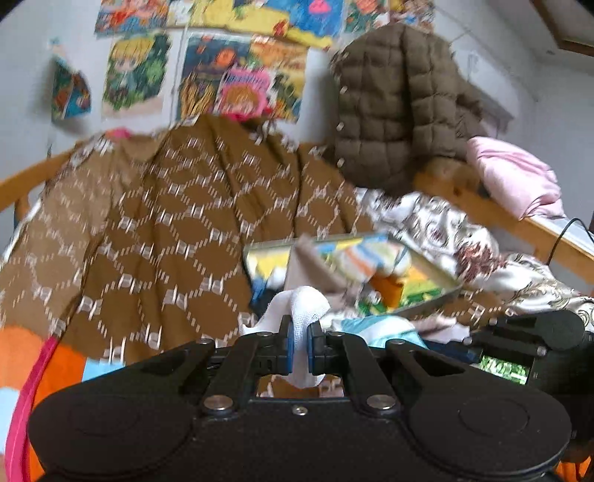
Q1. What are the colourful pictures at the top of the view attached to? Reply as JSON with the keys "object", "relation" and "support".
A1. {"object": "colourful pictures", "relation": "on", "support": "wall"}

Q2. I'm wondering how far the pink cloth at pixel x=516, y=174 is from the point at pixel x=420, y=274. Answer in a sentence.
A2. The distance is about 40.6 cm.

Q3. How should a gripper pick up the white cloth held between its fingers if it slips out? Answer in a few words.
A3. Pinch a raised fold gently and lift.

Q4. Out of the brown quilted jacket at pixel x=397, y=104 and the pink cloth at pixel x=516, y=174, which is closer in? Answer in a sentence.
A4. I'd say the pink cloth.

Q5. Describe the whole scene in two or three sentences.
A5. A black gripper reaches over a bed covered with a brown patterned blanket and a jumble of cloths, some of them lying in a shallow tray-like object with a colourful surface. A puffy brown jacket and a folded pink cloth rest at the wooden bed frame. Bright, childlike pictures hang on the pale wall behind.

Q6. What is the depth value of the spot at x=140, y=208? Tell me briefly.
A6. Close to 46.9 cm.

